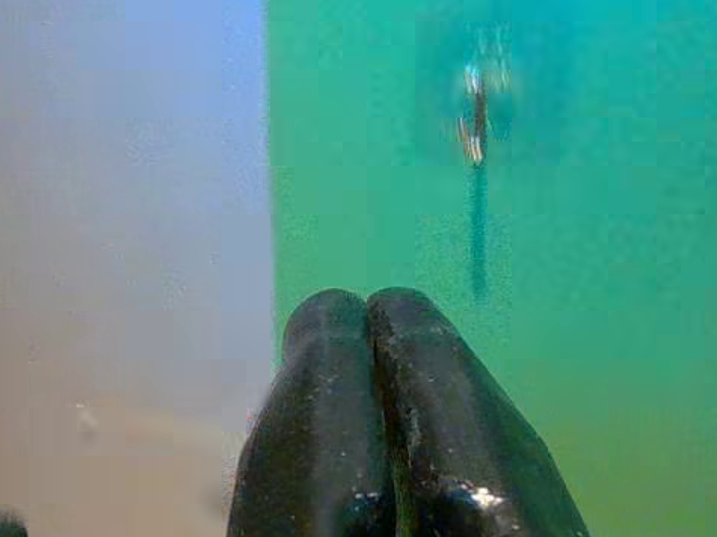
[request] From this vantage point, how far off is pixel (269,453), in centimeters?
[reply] About 6.1 centimeters
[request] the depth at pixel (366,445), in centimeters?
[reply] About 6.1 centimeters
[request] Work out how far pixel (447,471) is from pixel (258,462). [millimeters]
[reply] About 19 millimeters
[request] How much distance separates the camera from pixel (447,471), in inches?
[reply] About 2.3 inches
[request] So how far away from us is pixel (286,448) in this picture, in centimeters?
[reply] About 6.1 centimeters
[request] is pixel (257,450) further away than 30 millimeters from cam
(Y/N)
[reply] Y
